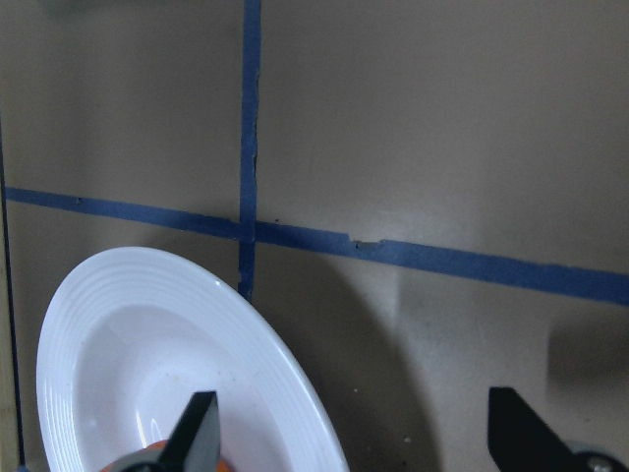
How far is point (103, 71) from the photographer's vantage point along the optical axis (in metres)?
0.261

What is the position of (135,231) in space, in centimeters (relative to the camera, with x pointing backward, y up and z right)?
(-26.3, 0.3, -10.4)

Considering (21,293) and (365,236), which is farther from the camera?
(21,293)

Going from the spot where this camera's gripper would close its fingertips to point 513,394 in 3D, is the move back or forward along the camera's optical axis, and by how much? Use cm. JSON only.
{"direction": "back", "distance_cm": 2.3}

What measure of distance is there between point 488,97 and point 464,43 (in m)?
0.021

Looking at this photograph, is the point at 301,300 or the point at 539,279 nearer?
the point at 539,279

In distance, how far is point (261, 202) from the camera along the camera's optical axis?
21.0cm

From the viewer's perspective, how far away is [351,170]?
18.4 centimetres

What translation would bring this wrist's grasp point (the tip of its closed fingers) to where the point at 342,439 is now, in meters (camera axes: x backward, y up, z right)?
(-0.042, -0.032, 0.000)

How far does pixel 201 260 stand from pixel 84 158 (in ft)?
0.369

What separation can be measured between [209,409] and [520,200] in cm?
11.9

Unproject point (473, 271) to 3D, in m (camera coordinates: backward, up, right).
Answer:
(-0.163, -0.013, 0.056)

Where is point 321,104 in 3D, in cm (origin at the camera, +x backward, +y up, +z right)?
(-18.8, 5.4, 0.2)

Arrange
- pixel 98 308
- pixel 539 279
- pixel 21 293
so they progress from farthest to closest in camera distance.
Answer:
pixel 21 293, pixel 98 308, pixel 539 279

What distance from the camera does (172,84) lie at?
232 millimetres

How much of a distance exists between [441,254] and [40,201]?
279mm

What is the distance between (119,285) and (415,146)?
0.507 feet

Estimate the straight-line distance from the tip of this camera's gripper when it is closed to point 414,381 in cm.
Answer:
3.3

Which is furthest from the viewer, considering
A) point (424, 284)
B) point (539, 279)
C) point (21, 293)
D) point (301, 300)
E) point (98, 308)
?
point (21, 293)

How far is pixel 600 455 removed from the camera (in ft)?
0.332

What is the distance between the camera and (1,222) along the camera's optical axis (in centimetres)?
34.5

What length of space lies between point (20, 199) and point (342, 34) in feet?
0.904

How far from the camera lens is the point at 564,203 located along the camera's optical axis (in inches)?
5.73

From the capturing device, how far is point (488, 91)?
0.504 ft

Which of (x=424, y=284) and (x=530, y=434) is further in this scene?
(x=424, y=284)

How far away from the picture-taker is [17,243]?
1.113 feet

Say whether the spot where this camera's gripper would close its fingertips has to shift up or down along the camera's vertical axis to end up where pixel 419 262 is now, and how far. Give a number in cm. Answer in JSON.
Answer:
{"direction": "up", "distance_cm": 4.8}
